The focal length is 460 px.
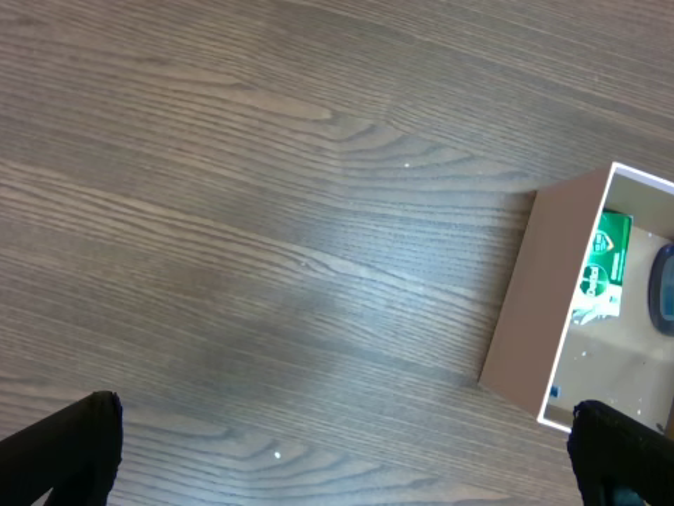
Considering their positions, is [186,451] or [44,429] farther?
[186,451]

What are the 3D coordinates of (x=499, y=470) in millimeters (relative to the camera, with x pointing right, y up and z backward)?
(143, -191, -394)

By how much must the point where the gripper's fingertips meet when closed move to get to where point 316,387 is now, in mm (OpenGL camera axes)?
(-19, -80, -292)

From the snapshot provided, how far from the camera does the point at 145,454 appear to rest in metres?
0.374

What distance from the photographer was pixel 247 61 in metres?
0.398

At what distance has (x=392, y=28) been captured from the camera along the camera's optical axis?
0.410m

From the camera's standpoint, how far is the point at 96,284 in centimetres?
37.8

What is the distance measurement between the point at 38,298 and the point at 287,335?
0.203 metres

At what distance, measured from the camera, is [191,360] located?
380 millimetres

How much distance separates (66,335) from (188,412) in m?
0.117

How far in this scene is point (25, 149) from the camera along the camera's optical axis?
380 millimetres

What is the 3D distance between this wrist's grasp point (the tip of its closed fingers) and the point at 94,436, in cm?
4.8

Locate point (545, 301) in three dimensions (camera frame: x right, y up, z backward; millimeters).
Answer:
(155, -36, -333)

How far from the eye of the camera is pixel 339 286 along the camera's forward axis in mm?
393

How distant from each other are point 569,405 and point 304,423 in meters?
0.237

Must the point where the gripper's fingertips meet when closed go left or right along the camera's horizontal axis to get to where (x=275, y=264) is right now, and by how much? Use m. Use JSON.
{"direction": "left", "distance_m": 0.053}

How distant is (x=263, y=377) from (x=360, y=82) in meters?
0.269

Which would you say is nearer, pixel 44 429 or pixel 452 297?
pixel 44 429

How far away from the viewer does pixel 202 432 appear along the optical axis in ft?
1.240

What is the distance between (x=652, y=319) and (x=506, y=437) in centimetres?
17.4

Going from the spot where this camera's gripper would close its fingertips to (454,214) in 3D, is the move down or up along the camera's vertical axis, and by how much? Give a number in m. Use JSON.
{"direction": "up", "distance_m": 0.068}

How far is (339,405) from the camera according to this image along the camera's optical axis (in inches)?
15.25

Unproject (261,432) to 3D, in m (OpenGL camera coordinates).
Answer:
(-0.062, -0.149, -0.381)

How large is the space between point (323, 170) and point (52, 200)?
0.738ft

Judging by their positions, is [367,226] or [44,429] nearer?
[44,429]
